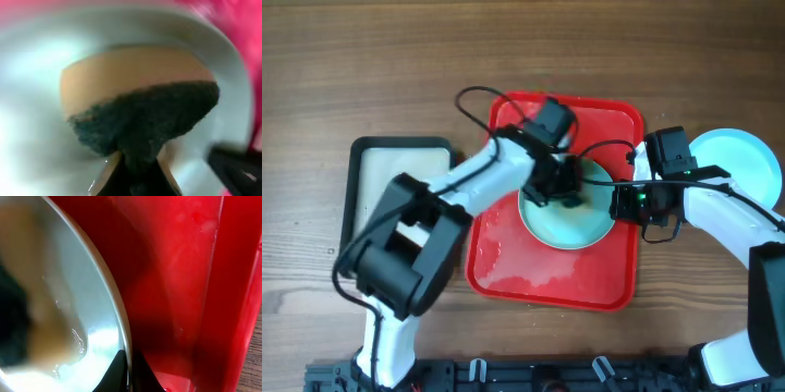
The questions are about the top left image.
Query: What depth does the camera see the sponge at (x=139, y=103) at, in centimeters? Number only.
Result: 7.7
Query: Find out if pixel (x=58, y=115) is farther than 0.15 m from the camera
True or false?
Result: False
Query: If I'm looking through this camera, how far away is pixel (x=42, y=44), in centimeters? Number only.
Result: 7.3
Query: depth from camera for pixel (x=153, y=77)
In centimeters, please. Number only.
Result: 8.0
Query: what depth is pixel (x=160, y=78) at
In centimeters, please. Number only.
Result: 8.1
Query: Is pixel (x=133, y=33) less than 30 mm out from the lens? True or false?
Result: False
